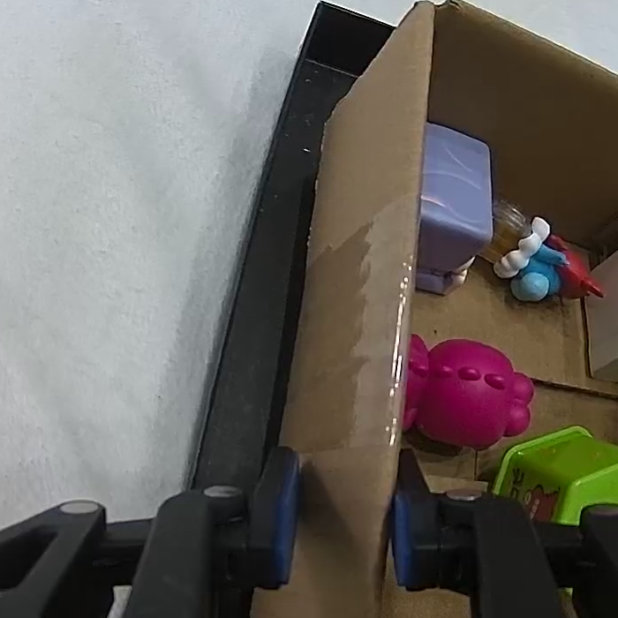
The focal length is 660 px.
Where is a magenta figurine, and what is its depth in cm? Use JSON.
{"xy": [465, 394], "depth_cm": 20.8}
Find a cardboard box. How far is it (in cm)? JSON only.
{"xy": [587, 150], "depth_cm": 22.4}
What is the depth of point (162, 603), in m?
0.070
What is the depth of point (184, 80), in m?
0.257
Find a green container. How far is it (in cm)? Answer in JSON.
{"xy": [558, 473], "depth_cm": 19.2}
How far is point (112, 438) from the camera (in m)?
0.204
